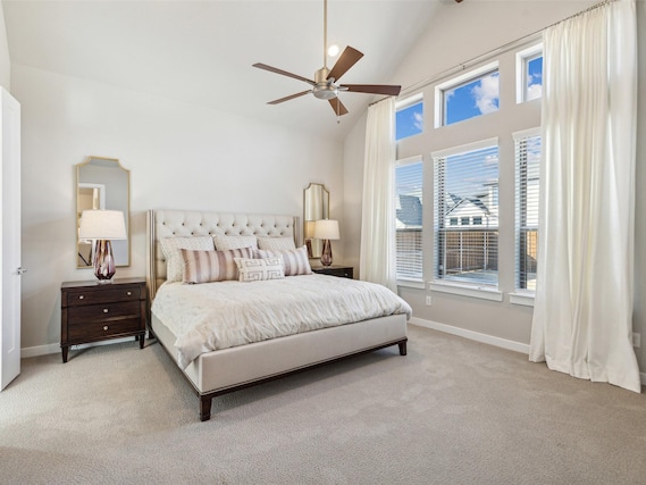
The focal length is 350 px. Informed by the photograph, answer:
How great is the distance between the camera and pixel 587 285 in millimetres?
2866

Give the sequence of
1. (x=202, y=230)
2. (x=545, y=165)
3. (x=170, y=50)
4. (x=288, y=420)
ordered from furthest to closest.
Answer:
(x=202, y=230), (x=170, y=50), (x=545, y=165), (x=288, y=420)

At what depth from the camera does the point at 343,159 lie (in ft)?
19.4

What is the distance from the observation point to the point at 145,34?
3550mm

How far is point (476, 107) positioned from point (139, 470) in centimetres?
450

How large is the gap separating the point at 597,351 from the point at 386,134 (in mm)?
3489

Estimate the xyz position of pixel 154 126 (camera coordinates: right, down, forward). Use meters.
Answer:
(-2.01, -1.39, 4.24)

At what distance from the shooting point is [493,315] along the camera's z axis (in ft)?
12.3

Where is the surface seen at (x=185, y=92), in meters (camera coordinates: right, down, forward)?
(-1.67, -1.82, 4.28)

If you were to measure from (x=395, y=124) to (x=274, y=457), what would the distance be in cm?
439

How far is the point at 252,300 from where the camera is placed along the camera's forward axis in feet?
8.65

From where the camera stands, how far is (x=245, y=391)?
2689mm

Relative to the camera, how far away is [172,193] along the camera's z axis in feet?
14.3

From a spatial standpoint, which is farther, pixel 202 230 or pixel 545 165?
pixel 202 230

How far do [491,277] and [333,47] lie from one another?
329 centimetres

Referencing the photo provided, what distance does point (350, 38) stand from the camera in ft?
13.6

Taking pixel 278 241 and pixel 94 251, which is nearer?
pixel 94 251

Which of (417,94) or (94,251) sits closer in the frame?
(94,251)

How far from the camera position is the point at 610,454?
5.95 feet

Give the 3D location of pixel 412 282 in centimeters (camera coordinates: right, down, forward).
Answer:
(124, 55, 471)

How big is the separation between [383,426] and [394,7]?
4380 millimetres

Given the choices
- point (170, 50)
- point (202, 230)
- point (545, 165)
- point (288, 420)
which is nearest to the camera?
point (288, 420)

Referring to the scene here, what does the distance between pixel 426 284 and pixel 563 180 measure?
6.65 ft
